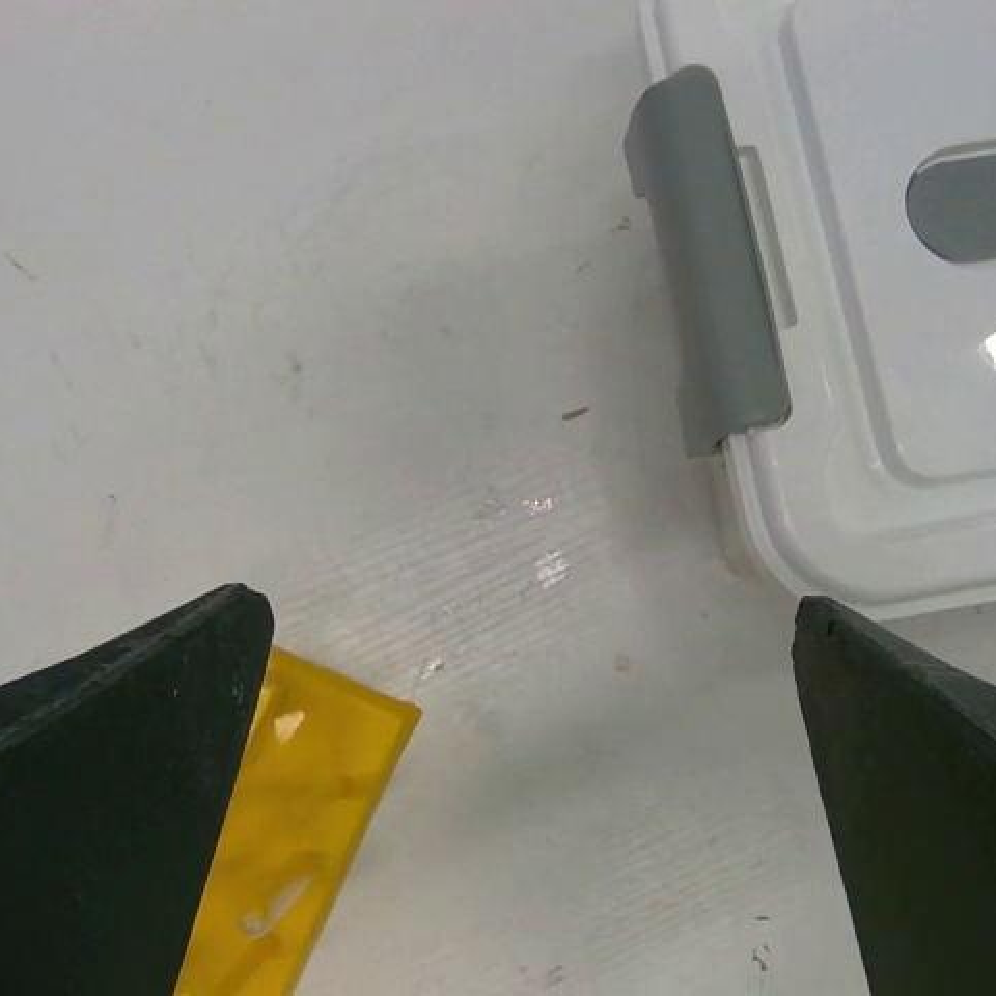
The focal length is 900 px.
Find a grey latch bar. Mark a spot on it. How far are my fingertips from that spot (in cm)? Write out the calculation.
Where the fingertips would meet: at (526, 611), depth ≈ 14.9 cm
Grey latch bar: at (681, 135), depth ≈ 25.2 cm
Ahead = object depth - fingertip depth = 25.2 - 14.9 = 10.3 cm
Right of the fingertips ≈ 4.0 cm
Down from the fingertips ≈ -12.2 cm
Total distance = √(ahead² + right² + down²) = √(10.3² + 4.0² + (-12.2)²) = 16.5 cm
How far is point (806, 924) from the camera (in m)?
0.364
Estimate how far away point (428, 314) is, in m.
0.402
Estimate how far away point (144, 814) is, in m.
0.106
